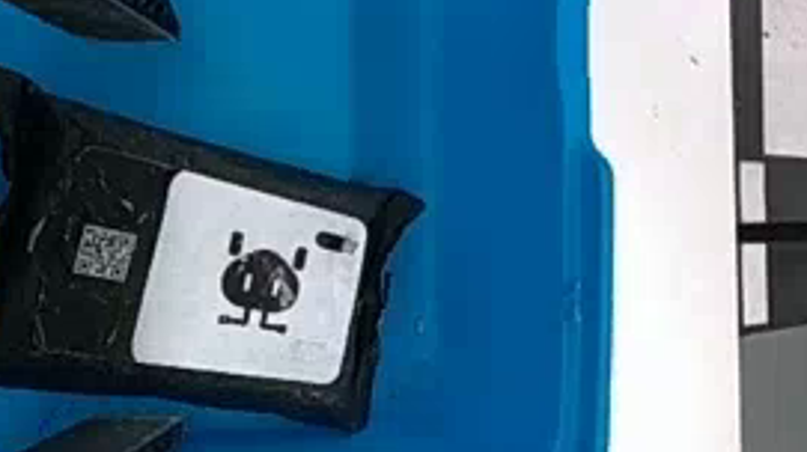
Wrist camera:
> To make the centring error on the black package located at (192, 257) worse, should the camera be rotated left or right?
right
> Assuming grippers parked at each side edge of the image and the closer one picks things up, will the left gripper pick up the black package?
yes
